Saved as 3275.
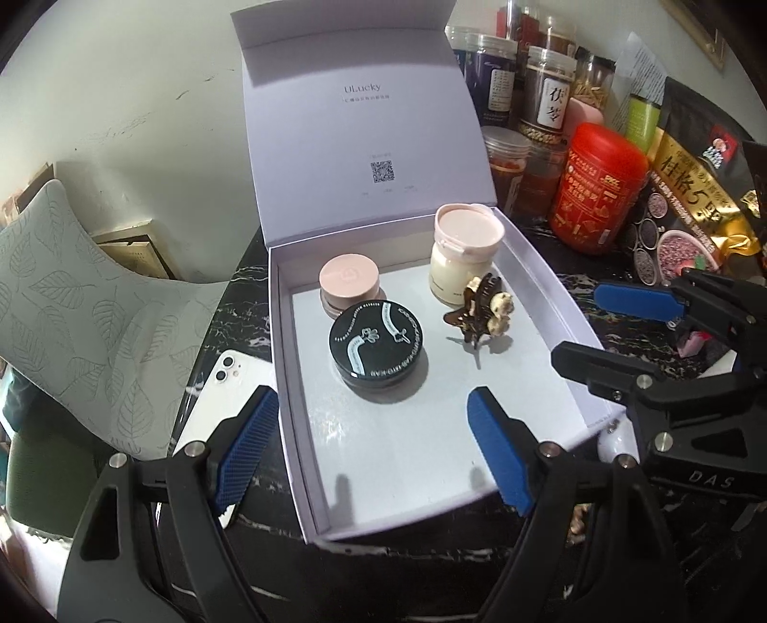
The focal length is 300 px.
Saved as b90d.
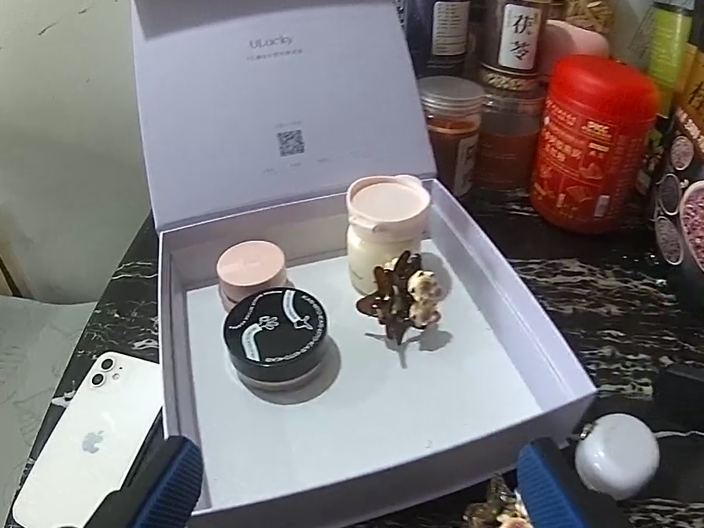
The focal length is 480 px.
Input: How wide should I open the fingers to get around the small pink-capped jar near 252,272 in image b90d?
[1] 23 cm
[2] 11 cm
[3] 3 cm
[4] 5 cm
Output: 4
